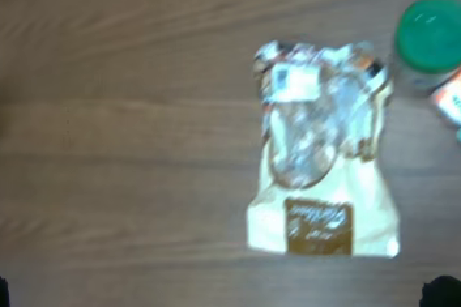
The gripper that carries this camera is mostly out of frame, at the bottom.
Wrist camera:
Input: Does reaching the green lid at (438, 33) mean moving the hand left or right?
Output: Right
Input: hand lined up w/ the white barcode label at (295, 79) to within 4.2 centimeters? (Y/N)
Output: N
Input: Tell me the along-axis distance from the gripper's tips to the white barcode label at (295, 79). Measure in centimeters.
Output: 35.8 centimeters
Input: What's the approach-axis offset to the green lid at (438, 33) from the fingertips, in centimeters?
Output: 29.4 centimeters
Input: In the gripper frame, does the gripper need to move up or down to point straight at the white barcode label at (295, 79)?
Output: Down
